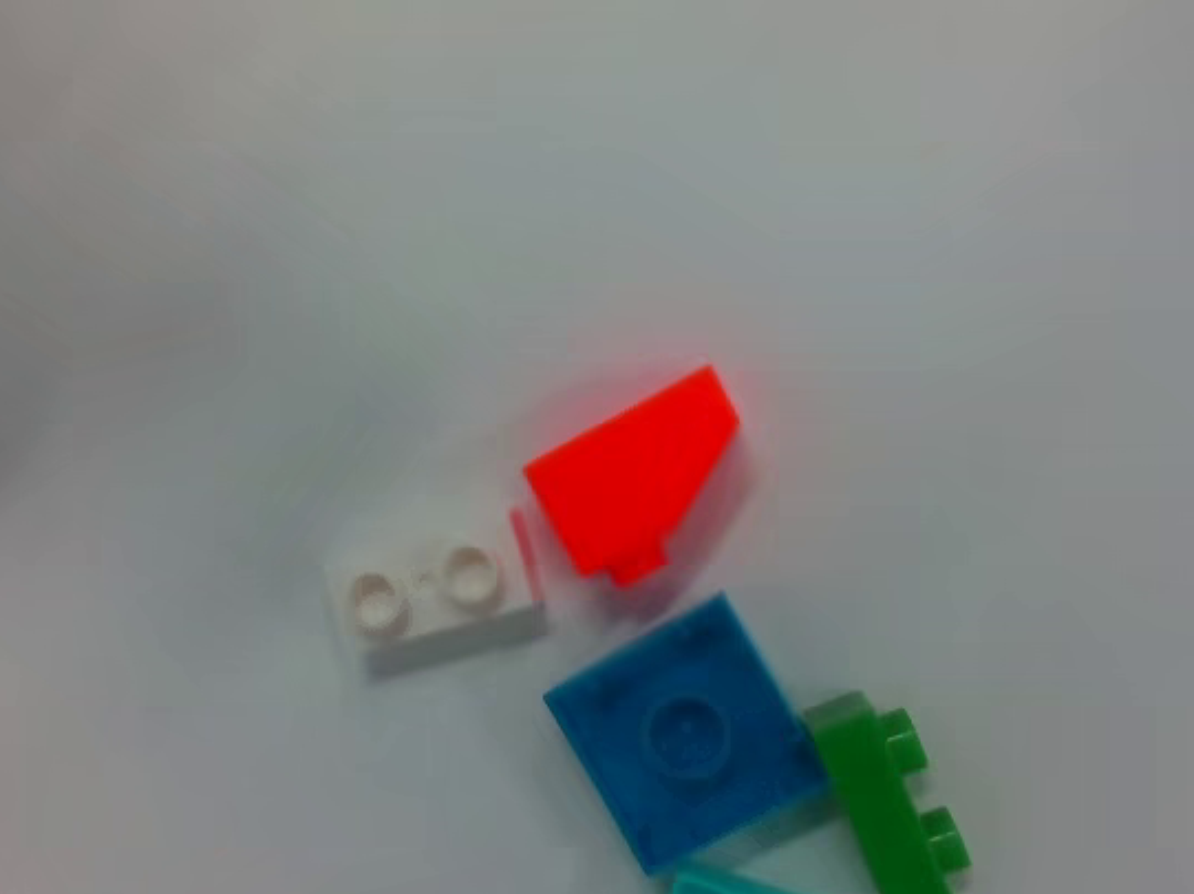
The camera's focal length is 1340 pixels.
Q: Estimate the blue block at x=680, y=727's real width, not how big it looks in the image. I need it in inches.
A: roughly 1.2 inches
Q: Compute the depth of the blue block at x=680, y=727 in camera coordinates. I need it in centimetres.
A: roughly 20.1 centimetres
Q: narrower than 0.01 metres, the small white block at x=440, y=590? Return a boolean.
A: false
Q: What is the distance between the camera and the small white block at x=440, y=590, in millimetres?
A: roughly 205 millimetres
